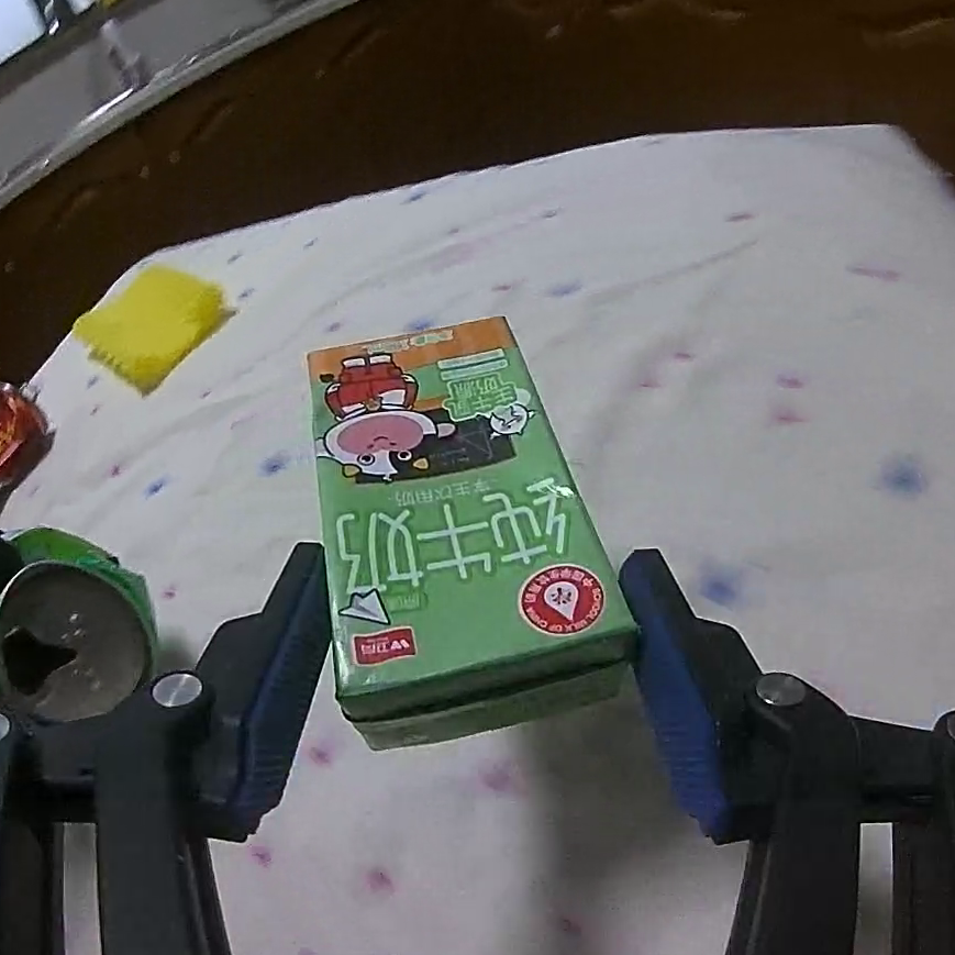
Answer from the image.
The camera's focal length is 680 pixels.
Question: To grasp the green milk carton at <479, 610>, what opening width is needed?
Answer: 4.4 centimetres

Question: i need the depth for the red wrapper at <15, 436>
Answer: 37.7 centimetres from the camera.

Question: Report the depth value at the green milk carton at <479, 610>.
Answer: Approximately 10.0 centimetres.

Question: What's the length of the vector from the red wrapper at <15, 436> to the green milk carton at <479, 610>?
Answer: approx 41.2 centimetres

